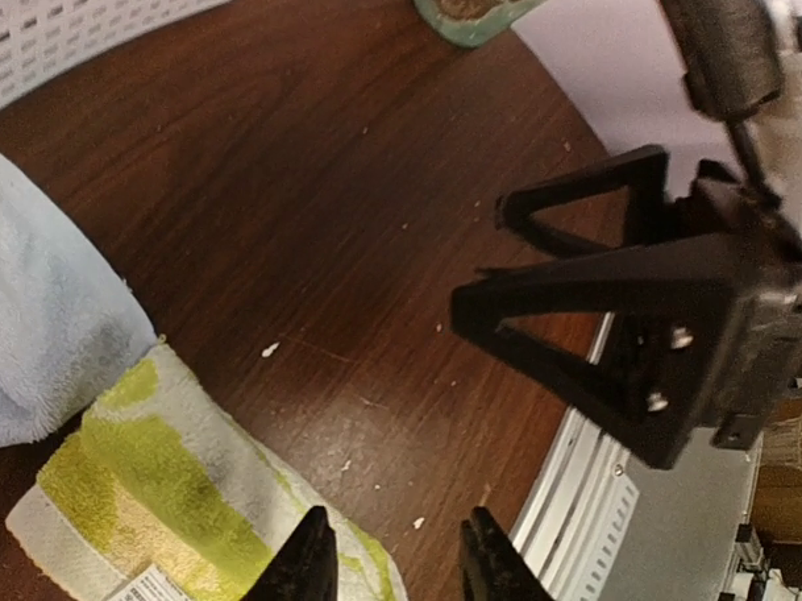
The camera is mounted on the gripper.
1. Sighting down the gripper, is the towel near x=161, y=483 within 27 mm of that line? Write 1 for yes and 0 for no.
0
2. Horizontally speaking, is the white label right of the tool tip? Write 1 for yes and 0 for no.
0
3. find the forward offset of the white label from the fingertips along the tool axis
About 6 mm.
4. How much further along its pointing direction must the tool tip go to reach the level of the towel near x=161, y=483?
About 11 mm.
